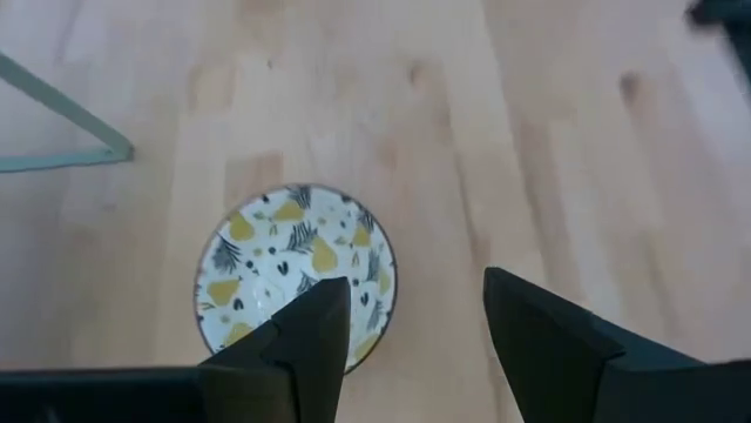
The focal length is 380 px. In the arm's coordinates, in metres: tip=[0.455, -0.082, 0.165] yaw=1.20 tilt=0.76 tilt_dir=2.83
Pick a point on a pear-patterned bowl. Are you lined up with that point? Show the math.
Pear-patterned bowl: pixel (300, 236)
Spot straight below the gripper: (408, 338)
Gap right in the picture ≈ -0.072 m
Gap up in the picture ≈ 0.066 m
Picture right, in the arm's axes = (cos(yaw), sin(yaw)) = (cos(1.20), sin(1.20)) = (0.362, 0.932)
Picture up, in the arm's axes = (-sin(yaw), cos(yaw)) = (-0.932, 0.362)
Move = gap right × picture right + gap up × picture up = -0.072 × (0.362, 0.932) + 0.066 × (-0.932, 0.362) = (-0.088, -0.043) m
New position = tip + move = (0.455, -0.082) + (-0.088, -0.043) = (0.367, -0.125) m
Distance to move = √((-0.088)² + (-0.043)²) = 0.098 m
Lined up (within 0.02 m)? 0.098 ≥ 0.02, so no
